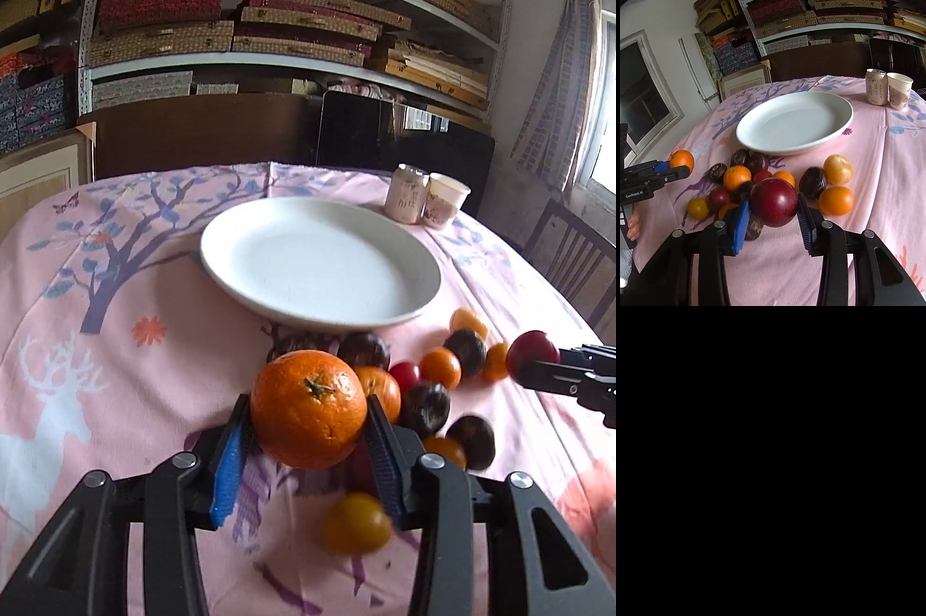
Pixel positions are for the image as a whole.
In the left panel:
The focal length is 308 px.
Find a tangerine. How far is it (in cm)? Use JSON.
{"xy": [309, 409], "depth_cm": 9.6}
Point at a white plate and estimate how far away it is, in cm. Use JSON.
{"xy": [320, 263], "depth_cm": 33.7}
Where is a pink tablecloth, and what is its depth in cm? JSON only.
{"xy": [62, 298], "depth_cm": 24.4}
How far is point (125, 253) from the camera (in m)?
0.313
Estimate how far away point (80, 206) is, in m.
0.391
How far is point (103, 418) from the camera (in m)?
0.177
